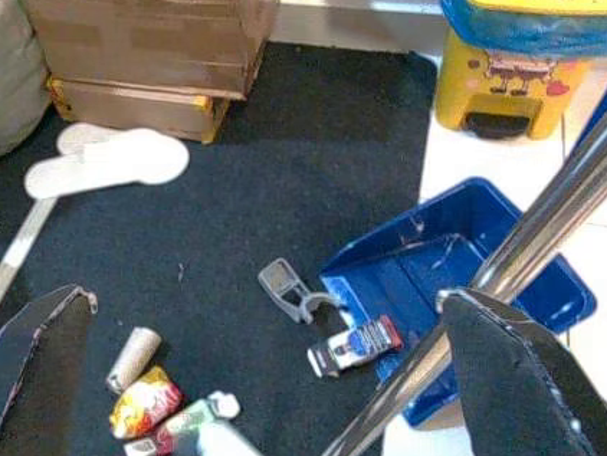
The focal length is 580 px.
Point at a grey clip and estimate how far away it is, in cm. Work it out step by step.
Position in the image: (279, 279)
Edges: (283, 311), (305, 283)
Apparent size = √((305 − 283)² + (311 − 283)²) = 36 px
True size ≈ 5.3 cm
Depth = focal length × true size ÷ apparent size = 580 × 5.3 ÷ 36 = 85.4 cm
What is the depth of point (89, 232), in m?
0.982
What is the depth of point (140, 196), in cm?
101.1
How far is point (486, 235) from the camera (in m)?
0.874
